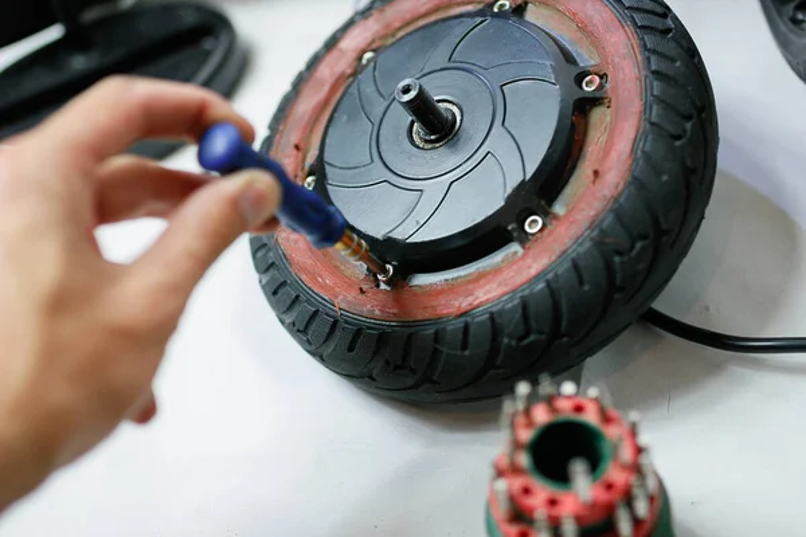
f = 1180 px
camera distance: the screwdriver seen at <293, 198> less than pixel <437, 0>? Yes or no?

Yes.

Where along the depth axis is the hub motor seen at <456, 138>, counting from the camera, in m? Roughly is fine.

0.49

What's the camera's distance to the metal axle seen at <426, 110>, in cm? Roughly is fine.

48

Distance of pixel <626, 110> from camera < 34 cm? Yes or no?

No.

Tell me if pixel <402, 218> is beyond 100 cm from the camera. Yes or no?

No.

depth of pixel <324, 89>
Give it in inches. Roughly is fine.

22

